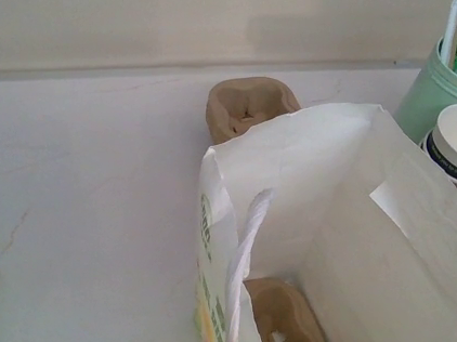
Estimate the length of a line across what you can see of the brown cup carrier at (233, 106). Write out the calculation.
Real size ≈ 11.0 cm
Edge pixels: (205, 119), (285, 85)
Size in pixels = √((285 - 205)² + (119 - 85)²) = 87 px
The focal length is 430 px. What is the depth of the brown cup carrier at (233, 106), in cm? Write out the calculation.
Distance from the camera = focal length · real size / size in pixels = 430 · 11.0 / 87 = 54.4 cm
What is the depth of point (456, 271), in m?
0.23
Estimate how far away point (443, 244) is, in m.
0.23
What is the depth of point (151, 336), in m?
0.42
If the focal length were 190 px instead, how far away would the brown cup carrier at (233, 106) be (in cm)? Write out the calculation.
Distance from the camera = focal length · real size / size in pixels = 190 · 11.0 / 87 = 24.0 cm
